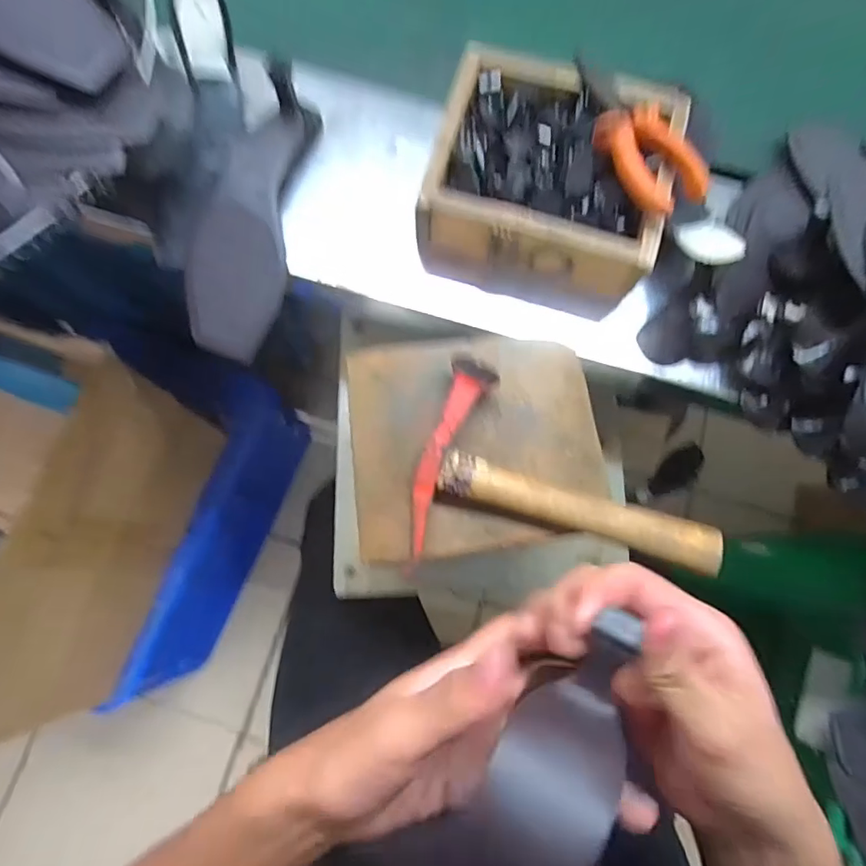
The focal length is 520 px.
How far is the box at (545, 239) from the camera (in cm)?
42.5
